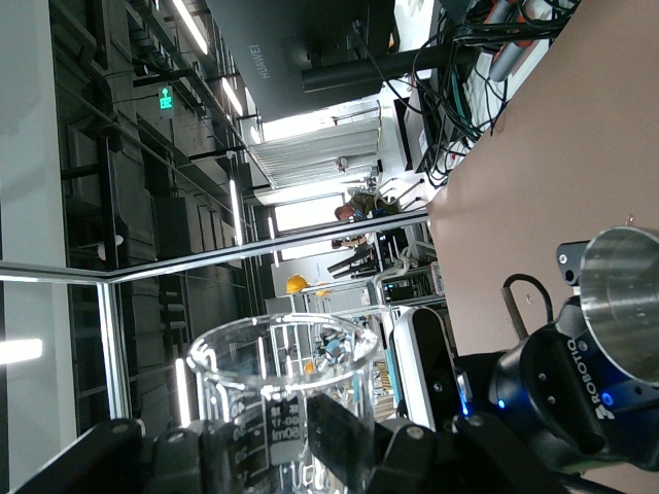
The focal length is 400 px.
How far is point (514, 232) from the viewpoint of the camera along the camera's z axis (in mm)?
699

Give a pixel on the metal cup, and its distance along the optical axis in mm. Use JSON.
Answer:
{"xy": [624, 298], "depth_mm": 192}

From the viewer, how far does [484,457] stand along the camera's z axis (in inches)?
3.45

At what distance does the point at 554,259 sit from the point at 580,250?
40.2 centimetres

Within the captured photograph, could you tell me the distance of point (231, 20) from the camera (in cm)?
67.3

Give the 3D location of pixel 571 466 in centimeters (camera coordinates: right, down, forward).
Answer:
(12.2, 11.1, 20.1)

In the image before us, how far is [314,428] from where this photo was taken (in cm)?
9.4

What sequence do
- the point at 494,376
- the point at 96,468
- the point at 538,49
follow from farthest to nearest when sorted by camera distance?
the point at 538,49
the point at 494,376
the point at 96,468

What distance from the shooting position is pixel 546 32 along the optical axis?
0.485 meters

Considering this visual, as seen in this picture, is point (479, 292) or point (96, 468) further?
point (479, 292)

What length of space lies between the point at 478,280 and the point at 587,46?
0.604m

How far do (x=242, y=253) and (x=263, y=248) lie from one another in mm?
73

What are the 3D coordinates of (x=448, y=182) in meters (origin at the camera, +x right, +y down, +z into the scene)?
(0.304, -0.172, 1.038)

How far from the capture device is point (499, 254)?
0.789 m

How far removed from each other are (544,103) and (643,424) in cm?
46.6

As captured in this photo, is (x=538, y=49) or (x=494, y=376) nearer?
(x=494, y=376)

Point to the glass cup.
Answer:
(283,396)

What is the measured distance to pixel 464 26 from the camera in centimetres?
55.8

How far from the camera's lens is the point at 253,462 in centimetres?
9.4
